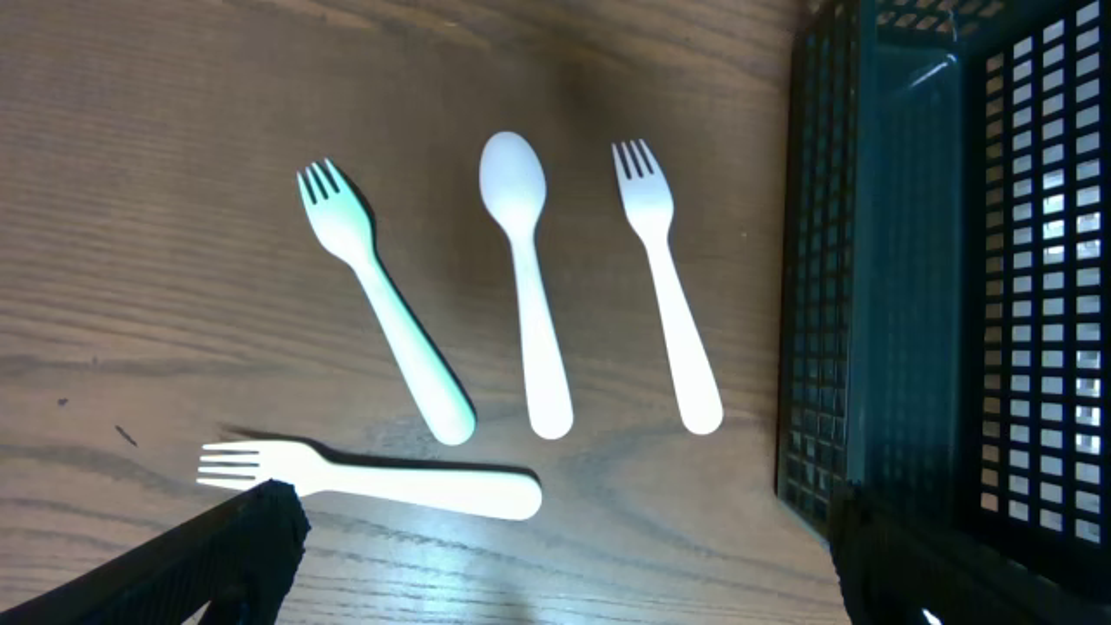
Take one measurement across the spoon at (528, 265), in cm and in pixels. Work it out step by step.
Actual size ≈ 16.0 cm
Edges: (502, 132), (562, 435)
Size in the image = √((562 - 502)² + (435 - 132)²) = 309 px
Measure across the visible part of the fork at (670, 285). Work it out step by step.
Actual size ≈ 15.8 cm
Edges: (631, 143), (710, 431)
Size in the image = √((710 - 631)² + (431 - 143)²) = 299 px
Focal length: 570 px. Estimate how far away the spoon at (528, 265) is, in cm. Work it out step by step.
Depth = focal length · actual size / size in the image = 570 · 16.0 / 309 = 29.5 cm
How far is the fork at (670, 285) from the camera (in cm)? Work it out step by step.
Depth = focal length · actual size / size in the image = 570 · 15.8 / 299 = 30.1 cm
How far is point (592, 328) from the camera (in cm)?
29.4
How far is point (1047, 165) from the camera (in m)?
0.267
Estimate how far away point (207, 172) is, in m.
0.281
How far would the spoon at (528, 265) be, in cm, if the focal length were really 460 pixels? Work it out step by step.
Depth = focal length · actual size / size in the image = 460 · 16.0 / 309 = 23.8 cm
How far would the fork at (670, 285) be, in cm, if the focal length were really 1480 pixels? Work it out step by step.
Depth = focal length · actual size / size in the image = 1480 · 15.8 / 299 = 78.2 cm
